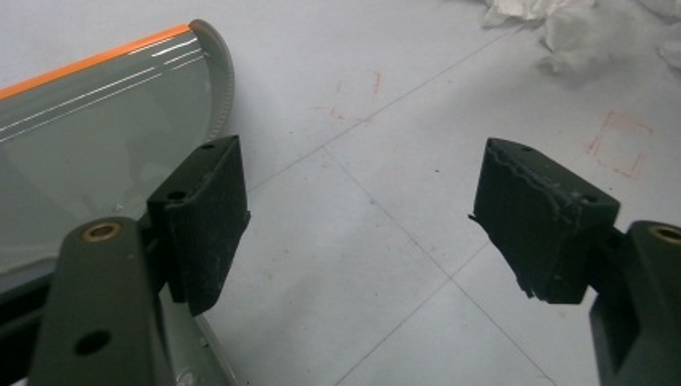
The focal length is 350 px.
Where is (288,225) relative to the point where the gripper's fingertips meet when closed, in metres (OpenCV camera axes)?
(-0.029, 0.020, 0.057)

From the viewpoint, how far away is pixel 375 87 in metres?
0.214

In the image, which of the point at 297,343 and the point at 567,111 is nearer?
the point at 297,343

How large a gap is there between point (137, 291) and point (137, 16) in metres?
0.256

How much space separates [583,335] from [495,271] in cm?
4.1

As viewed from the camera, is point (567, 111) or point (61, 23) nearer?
point (567, 111)

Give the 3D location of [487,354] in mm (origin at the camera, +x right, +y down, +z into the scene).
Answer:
(58, 64, 138)

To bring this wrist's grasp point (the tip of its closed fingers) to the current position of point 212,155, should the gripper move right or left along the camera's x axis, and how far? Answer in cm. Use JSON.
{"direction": "left", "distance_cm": 4.0}

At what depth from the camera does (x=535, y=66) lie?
22.7 cm

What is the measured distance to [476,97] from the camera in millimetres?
212

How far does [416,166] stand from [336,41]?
112 mm

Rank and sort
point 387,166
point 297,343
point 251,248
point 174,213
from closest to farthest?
point 174,213 < point 297,343 < point 251,248 < point 387,166

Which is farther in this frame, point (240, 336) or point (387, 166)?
point (387, 166)

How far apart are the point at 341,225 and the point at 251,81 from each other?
0.367ft

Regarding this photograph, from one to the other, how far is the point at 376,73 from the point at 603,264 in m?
0.178

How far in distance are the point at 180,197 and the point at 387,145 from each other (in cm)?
13.0

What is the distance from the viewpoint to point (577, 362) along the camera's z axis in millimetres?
137

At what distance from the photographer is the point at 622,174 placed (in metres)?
0.184

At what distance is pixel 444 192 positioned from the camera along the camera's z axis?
17.6 centimetres

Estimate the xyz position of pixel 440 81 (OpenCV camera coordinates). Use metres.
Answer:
(0.063, -0.070, 0.218)

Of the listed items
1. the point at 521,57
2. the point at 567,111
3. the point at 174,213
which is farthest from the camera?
the point at 521,57

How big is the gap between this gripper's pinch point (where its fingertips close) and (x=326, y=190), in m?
0.069

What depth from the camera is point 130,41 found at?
0.230 m

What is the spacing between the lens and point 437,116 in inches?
7.99

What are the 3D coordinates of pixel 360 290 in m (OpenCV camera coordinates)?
(0.009, 0.042, 0.150)

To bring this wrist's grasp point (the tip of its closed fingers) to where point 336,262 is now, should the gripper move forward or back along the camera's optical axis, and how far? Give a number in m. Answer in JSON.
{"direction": "forward", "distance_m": 0.048}

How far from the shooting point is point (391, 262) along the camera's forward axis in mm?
157
